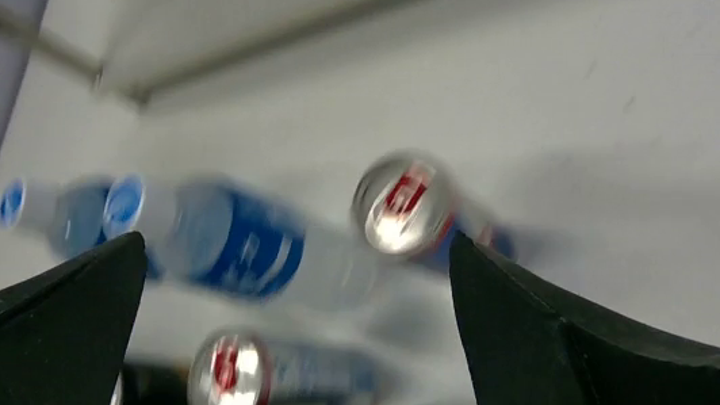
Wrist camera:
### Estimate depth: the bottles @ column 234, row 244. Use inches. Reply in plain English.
11.0 inches.

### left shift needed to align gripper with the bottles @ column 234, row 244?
Yes

